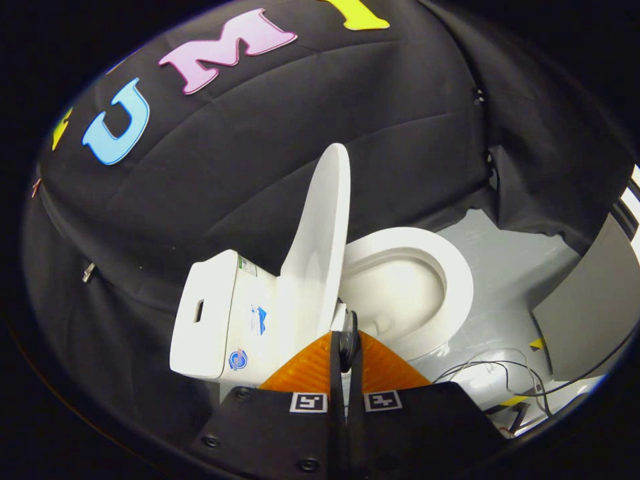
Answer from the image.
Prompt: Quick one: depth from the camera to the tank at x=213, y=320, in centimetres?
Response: About 41.3 centimetres from the camera.

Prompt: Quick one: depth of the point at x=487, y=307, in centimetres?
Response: About 60.6 centimetres from the camera.

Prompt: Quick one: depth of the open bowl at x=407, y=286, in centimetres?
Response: About 57.8 centimetres from the camera.

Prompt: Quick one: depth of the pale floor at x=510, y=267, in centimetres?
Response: About 66.7 centimetres from the camera.

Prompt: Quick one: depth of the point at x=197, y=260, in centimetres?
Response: About 80.8 centimetres from the camera.

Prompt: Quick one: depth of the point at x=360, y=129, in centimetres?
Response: About 61.4 centimetres from the camera.

